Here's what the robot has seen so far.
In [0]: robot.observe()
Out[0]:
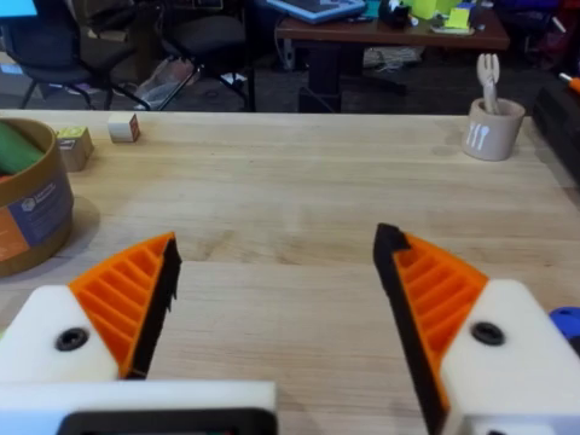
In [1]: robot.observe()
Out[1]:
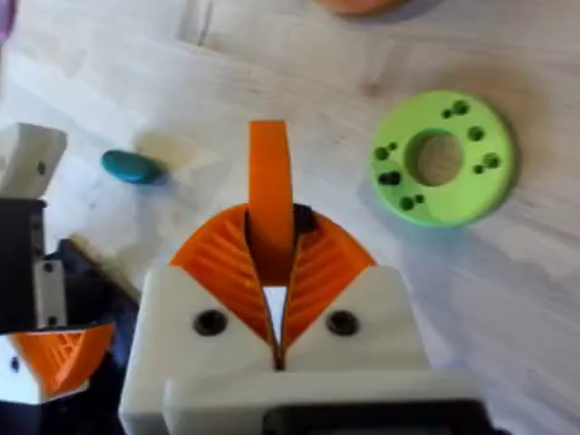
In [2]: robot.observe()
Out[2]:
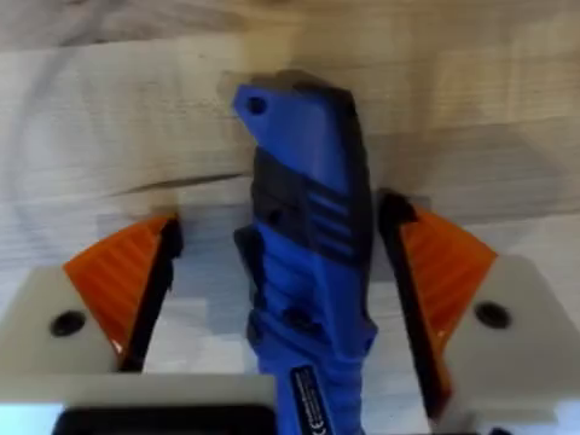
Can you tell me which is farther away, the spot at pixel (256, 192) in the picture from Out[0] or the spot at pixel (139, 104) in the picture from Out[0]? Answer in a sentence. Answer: The spot at pixel (139, 104) in the picture from Out[0] is deeper.
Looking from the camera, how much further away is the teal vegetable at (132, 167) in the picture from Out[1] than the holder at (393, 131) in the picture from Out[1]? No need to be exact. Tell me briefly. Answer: 14 centimetres more distance.
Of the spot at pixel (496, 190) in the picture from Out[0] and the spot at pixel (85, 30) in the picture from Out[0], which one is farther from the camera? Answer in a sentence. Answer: The spot at pixel (85, 30) in the picture from Out[0] sits farther back.
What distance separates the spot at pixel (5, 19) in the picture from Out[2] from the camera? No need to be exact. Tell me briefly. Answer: About 18 centimetres from the camera.
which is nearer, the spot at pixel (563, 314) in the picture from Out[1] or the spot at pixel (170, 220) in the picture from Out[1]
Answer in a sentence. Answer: The spot at pixel (563, 314) in the picture from Out[1] is closer.
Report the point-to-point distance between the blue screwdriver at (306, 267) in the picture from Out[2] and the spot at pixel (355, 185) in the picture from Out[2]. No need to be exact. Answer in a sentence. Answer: That's roughly 4 centimetres.
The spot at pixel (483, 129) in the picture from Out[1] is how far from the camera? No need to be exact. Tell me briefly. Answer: Roughly 28 centimetres.
